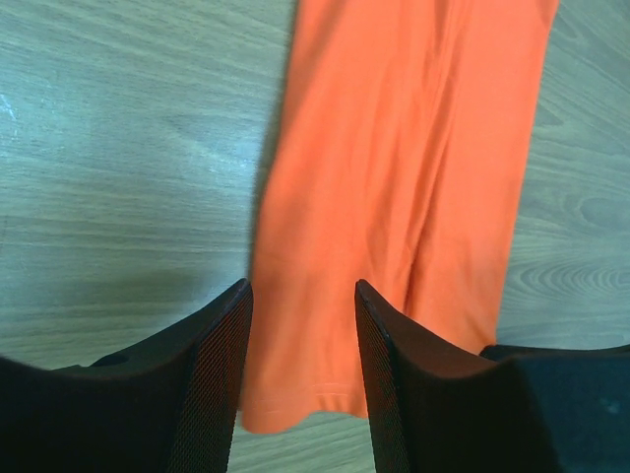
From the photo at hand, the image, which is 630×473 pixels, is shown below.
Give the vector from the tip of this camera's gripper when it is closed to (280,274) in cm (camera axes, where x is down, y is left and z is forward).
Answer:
(-0.2, 1.2, 4.4)

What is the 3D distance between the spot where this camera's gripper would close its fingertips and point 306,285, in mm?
52

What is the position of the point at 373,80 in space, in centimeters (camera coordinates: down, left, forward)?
(-8.9, -3.1, 21.2)

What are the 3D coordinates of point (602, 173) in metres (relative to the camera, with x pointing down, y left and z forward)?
(-0.067, -0.286, 0.381)

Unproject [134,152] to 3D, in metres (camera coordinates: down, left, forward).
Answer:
(-0.036, 0.075, 0.157)

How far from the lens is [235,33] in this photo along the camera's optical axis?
17.2 cm

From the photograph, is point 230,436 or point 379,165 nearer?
point 230,436

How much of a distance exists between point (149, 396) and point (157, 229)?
0.12 metres

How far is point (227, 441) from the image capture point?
0.370 feet

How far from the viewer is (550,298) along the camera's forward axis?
35.7 cm

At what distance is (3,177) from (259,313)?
116 millimetres

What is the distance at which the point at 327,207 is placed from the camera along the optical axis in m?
0.20

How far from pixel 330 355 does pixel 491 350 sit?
14.9 centimetres

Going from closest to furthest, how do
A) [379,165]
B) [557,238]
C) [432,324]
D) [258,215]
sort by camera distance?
[258,215] → [379,165] → [432,324] → [557,238]

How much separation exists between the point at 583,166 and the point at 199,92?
35.7 centimetres

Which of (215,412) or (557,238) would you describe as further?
(557,238)

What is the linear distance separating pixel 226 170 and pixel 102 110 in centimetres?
5.4

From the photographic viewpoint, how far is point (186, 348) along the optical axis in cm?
8.4

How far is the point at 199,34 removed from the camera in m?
0.16

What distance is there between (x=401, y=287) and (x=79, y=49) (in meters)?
0.20

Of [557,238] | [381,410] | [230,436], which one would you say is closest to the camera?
[381,410]

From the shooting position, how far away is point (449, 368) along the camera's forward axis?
0.228ft

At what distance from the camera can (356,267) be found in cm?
22.3

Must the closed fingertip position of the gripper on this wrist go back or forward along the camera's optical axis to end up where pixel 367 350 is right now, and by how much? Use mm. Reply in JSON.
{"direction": "back", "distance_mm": 32}

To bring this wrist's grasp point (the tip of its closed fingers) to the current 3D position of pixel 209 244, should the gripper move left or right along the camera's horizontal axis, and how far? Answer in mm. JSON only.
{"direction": "left", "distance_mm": 44}

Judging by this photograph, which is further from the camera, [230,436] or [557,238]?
[557,238]

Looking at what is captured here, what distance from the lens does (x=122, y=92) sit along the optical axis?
5.98 inches
